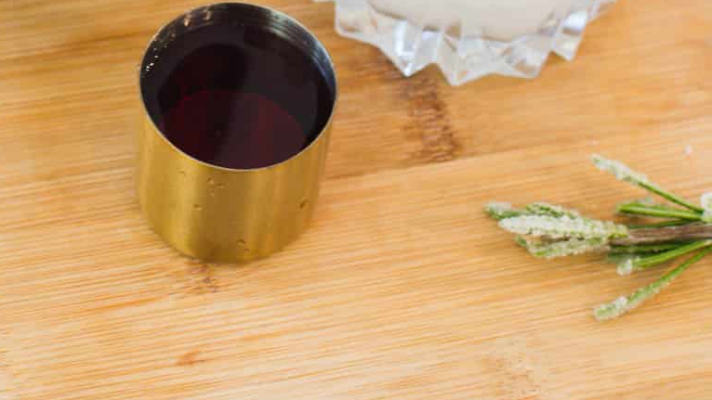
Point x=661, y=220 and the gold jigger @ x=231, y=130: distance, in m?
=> 0.091 m
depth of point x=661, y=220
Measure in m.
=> 0.596 m
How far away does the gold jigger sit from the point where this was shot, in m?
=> 0.588 m
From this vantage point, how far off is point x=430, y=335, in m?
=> 0.581 m
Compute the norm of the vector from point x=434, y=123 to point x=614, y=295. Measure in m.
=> 0.055 m
